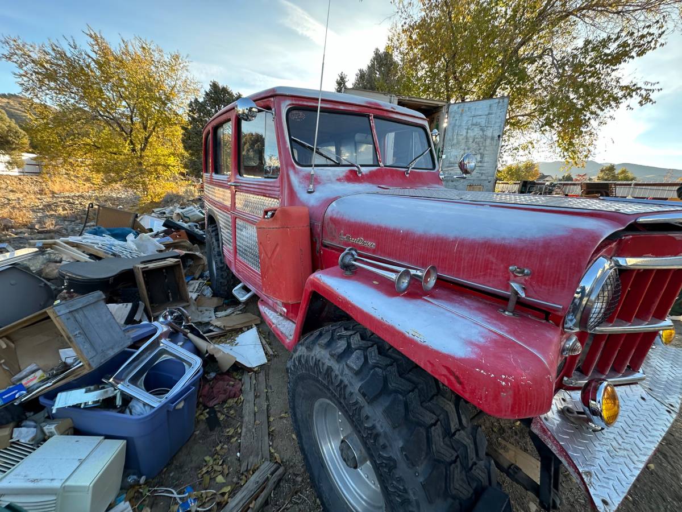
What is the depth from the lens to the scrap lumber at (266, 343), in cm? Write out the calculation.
Edges: (258, 332), (274, 355)
True size parallel to the image plane ≈ 30.8 cm
Apparent size = sqrt((274 - 258)^2 + (355 - 332)^2) = 28 px
Focal length ≈ 280 px
Depth = focal length * true size / apparent size = 280 * 30.8 / 28 = 308.0 cm
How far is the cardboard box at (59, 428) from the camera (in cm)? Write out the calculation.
Edges: (42, 429), (73, 425)
True size parallel to the image plane ≈ 19.2 cm
Apparent size = sqrt((73 - 42)^2 + (429 - 425)^2) = 31 px
Depth = focal length * true size / apparent size = 280 * 19.2 / 31 = 173.4 cm
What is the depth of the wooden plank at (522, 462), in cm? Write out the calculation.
Edges: (498, 440), (539, 473)
True size parallel to the image plane ≈ 31.2 cm
Apparent size = sqrt((539 - 498)^2 + (473 - 440)^2) = 53 px
Depth = focal length * true size / apparent size = 280 * 31.2 / 53 = 164.8 cm
